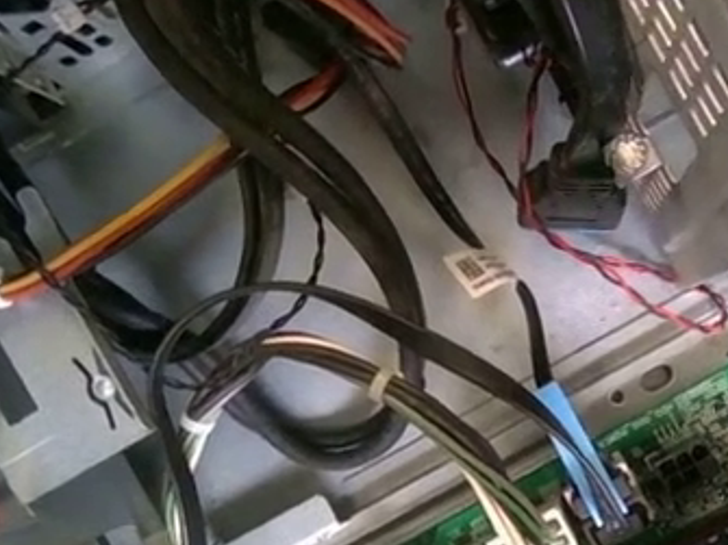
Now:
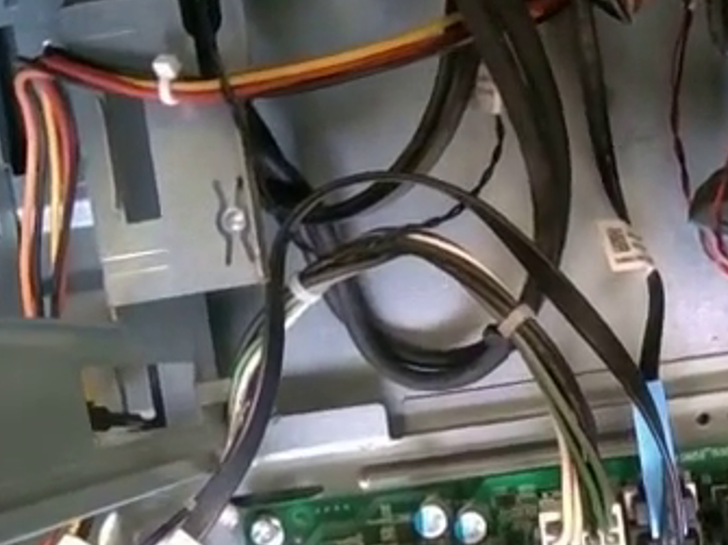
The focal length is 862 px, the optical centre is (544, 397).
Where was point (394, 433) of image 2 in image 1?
[342, 516]
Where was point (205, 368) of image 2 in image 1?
[147, 522]
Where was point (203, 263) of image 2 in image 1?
[91, 436]
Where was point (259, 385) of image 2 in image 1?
[185, 527]
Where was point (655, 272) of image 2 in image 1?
[520, 282]
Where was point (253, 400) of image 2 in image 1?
[186, 542]
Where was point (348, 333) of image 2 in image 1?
[267, 441]
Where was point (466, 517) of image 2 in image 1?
out of view
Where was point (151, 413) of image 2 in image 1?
out of view
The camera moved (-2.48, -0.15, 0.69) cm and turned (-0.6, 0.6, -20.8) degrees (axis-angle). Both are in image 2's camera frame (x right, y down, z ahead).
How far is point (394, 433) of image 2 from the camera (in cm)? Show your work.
Same point in image 1: (342, 516)
Lens distortion: small
Without the rotation = (342, 516) rotated by (0.6, -0.6, 20.8) degrees = (305, 426)
Parallax in x = 305 - 394 = -89 px
Pixels from centre = 305 - 544 = -239 px
Depth = (focal length × move right - pixels from centre × move ahead) / parallax = (862 × (-2.48) - (-239) × 0.69) / (-89) = (-2137.76 - (-164.91)) / (-89) = -1972.85 / (-89) = 22.2 cm
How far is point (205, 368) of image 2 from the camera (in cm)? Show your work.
Same point in image 1: (147, 522)
Lens distortion: small
Without the rotation = (147, 522) rotated by (0.6, -0.6, 20.8) degrees = (119, 362)
Parallax in x = 119 - 205 = -86 px
Pixels from centre = 119 - 544 = -425 px
Depth = (focal length × move right - pixels from centre × move ahead) / parallax = (862 × (-2.48) - (-425) × 0.69) / (-86) = (-2137.76 - (-293.25)) / (-86) = -1844.51 / (-86) = 21.4 cm
